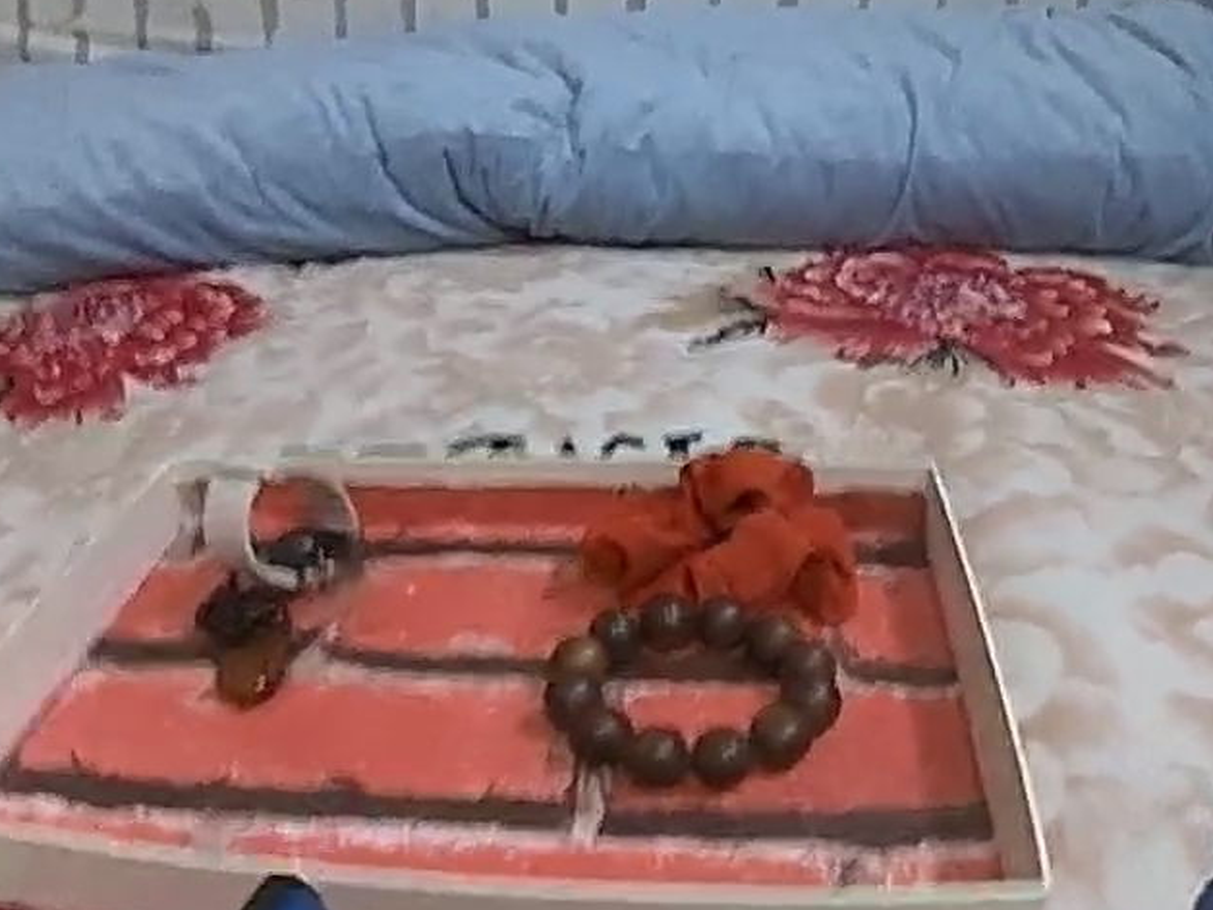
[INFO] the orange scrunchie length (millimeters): 93
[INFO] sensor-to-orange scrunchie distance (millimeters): 433
